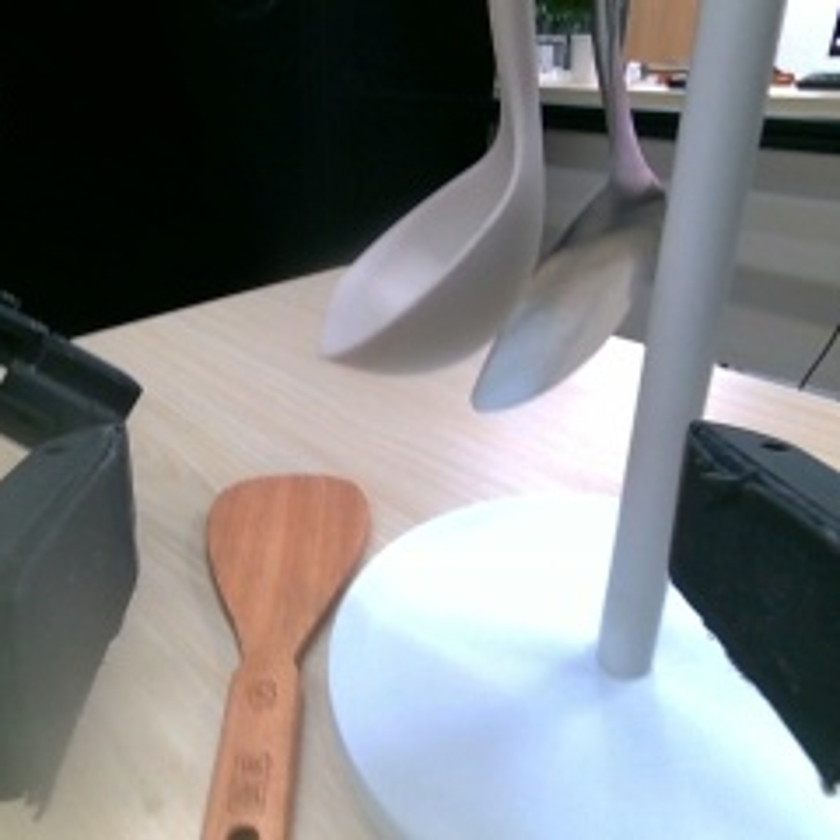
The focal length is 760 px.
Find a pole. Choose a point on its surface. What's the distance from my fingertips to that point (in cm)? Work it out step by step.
Where the fingertips would meet: pixel (397, 476), depth ≈ 11.2 cm
Pole: pixel (680, 330), depth ≈ 19.8 cm
Forward = object depth - fingertip depth = 19.8 - 11.2 = 8.6 cm
Right of the fingertips ≈ 8.1 cm
Down from the fingertips ≈ -3.2 cm
Straight-line distance = sqrt(forward^2 + right^2 + down^2) = sqrt(8.6^2 + 8.1^2 + (-3.2)^2) = 12.2 cm
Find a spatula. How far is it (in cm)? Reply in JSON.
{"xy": [281, 593], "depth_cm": 30.4}
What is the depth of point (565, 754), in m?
0.228
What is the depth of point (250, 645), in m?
0.277
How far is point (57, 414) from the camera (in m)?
0.244
